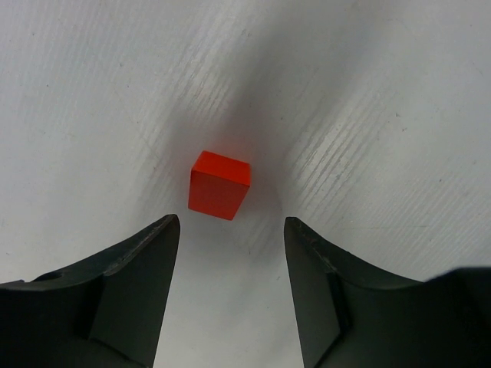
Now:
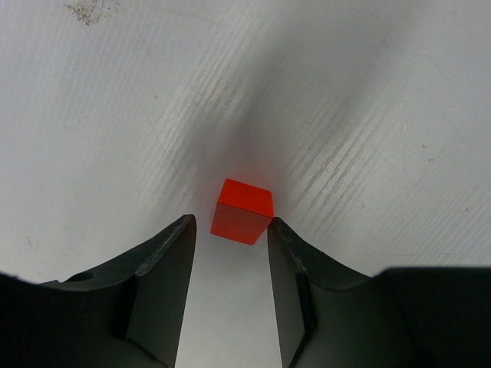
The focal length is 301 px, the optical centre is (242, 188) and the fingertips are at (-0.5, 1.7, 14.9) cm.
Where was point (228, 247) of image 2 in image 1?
[207, 224]
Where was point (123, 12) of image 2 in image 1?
out of view
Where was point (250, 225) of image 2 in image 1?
[228, 196]
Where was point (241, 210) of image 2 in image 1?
[217, 181]
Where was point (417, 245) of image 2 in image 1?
[393, 217]
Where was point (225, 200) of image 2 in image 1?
[200, 169]
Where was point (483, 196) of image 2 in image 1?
[457, 167]
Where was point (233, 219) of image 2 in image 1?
[210, 190]
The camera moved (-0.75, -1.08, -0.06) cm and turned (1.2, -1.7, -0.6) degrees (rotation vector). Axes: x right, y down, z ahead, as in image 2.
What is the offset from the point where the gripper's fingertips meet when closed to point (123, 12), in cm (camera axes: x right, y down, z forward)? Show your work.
Same point in image 1: out of view, so can't triangulate
Depth by eye: about 13.4 cm
Right of the camera: about -5.4 cm
Down from the camera: about -8.0 cm
From the fingertips = (right, down, depth) - fingertips = (-5.4, -8.0, 13.4) - (-0.5, 1.7, 14.9) = (-4.9, -9.7, -1.5) cm
Between the fingers? no
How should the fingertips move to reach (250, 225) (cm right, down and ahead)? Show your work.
Same point in image 1: (228, 196)
Lens distortion: small
With the camera's turn undone = (228, 196) rotated by (-1.2, 1.7, 0.6) degrees = (237, 202)
Parallax in y = 202 - 225 = -23 px
Pixels from centre = 202 - 188 = 14 px
Depth = (focal length * move down - pixels from centre * move ahead) / parallax = (301 * (-1.08) - 14 * (-0.06)) / (-23) = (-325.08 - (-0.84)) / (-23) = -324.24 / (-23) = 14.1 cm
Right of the camera = (x - centre x) * depth / focal length = (250 - 242) * 14.1 / 301 = 0.4 cm
Down from the camera = (y - centre y) * depth / focal length = (225 - 188) * 14.1 / 301 = 1.7 cm
From the fingertips = (right, down, depth) - fingertips = (0.4, 1.7, 14.1) - (-0.5, 1.7, 14.9) = (0.9, 0.0, -0.8) cm
Between the fingers? yes
